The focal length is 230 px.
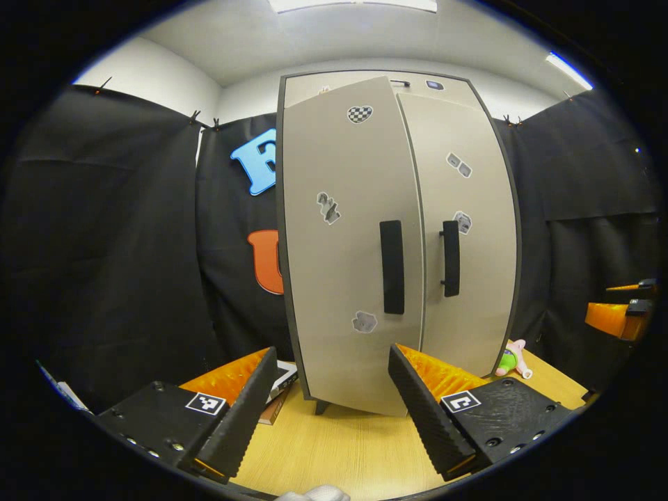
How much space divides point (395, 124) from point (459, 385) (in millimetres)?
355

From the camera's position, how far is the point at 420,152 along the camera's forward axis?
11.01 inches

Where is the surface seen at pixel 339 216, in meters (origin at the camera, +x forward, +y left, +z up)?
(0.352, -0.009, 0.063)

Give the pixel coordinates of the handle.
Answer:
(392, 266)

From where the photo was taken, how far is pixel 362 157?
1.036 feet

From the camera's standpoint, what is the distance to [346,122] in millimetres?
321

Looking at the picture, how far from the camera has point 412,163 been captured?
27.7 centimetres

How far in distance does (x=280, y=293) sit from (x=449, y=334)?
71.5 centimetres

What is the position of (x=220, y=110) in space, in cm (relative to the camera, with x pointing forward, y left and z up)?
(82.3, 59.4, 82.4)

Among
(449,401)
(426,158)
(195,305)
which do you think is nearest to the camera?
(449,401)

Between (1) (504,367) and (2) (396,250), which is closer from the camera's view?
(2) (396,250)

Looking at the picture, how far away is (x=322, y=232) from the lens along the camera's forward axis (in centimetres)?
37.4

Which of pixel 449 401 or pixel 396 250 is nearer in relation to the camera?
pixel 449 401

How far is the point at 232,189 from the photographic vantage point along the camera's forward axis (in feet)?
2.876

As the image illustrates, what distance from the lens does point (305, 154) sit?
369 mm

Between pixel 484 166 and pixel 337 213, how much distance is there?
28.9 centimetres

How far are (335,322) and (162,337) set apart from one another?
2.359 feet

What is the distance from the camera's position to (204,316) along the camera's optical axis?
817 mm
